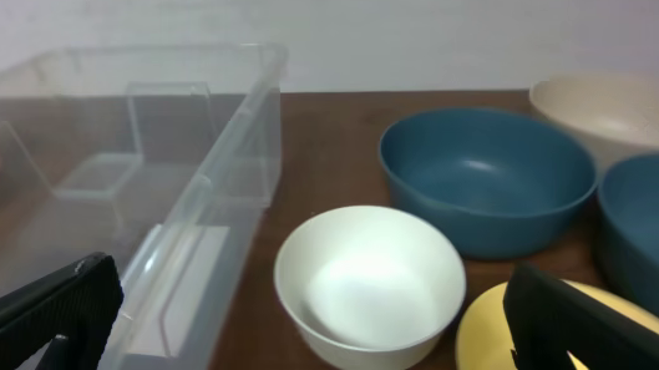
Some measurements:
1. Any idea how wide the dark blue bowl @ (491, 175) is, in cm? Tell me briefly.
The breadth of the dark blue bowl @ (491, 175) is about 16.0 centimeters.
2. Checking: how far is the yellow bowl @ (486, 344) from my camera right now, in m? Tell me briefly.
The yellow bowl @ (486, 344) lies at roughly 0.236 meters from the camera.
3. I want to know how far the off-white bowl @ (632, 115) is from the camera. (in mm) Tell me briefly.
The estimated depth of the off-white bowl @ (632, 115) from the camera is 443 millimeters.
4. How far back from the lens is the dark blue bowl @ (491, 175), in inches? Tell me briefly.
The dark blue bowl @ (491, 175) has a depth from the camera of 15.6 inches.
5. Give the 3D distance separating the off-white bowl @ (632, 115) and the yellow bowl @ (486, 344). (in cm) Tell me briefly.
distance from the off-white bowl @ (632, 115) to the yellow bowl @ (486, 344) is roughly 36.1 centimeters
